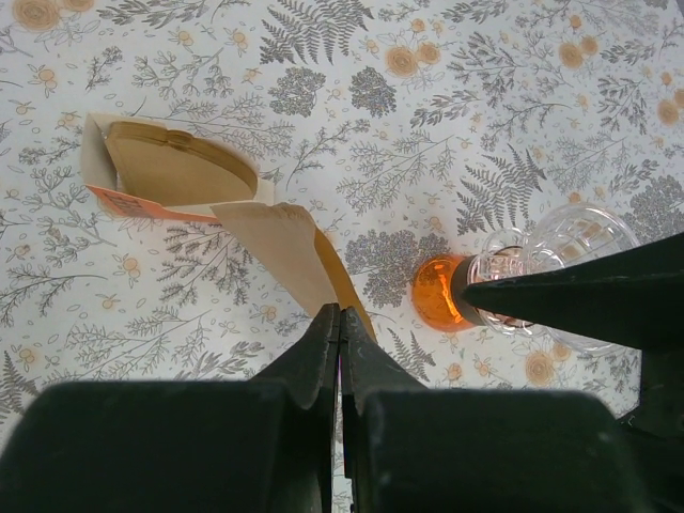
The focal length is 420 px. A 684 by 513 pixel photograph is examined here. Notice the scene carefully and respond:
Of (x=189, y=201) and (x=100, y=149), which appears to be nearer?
(x=100, y=149)

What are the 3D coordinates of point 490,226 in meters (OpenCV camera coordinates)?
(0.181, -0.042, 0.513)

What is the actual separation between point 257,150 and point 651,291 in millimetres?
390

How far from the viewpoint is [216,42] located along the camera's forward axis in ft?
1.478

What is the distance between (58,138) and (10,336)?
0.190 meters

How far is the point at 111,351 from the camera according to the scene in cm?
38.9

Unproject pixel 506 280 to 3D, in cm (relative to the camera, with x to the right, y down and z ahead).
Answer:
(6.6, 0.8, 16.9)

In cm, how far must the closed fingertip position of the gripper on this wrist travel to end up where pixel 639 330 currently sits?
11.8

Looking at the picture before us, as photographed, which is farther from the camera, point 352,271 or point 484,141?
point 484,141

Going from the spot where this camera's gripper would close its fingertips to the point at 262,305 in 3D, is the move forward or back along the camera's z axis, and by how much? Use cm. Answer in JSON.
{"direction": "forward", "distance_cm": 28.1}

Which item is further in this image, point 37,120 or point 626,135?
point 626,135

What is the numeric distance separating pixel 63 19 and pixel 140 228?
0.224m

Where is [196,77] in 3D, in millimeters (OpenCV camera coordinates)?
(-157, -195, 440)

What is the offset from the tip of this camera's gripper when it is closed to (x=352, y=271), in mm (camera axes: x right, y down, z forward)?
(11, -7, 310)

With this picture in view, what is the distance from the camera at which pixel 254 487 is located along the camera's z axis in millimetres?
31

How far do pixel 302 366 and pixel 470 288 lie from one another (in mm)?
111

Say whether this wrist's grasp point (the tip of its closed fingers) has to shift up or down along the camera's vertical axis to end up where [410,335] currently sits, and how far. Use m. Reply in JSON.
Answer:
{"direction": "down", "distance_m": 0.065}

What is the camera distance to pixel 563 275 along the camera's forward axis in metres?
0.155

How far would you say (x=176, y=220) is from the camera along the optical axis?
16.36 inches

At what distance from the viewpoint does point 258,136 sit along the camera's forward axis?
45.0 centimetres

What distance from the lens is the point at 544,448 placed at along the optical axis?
1.20 inches

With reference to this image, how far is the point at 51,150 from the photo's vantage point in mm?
396

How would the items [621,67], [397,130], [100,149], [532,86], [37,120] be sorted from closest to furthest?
[100,149] → [37,120] → [397,130] → [532,86] → [621,67]

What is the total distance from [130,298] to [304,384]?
0.377 metres

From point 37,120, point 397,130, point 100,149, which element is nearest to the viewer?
point 100,149

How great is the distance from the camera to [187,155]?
332 mm

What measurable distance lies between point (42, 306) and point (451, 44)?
545 millimetres
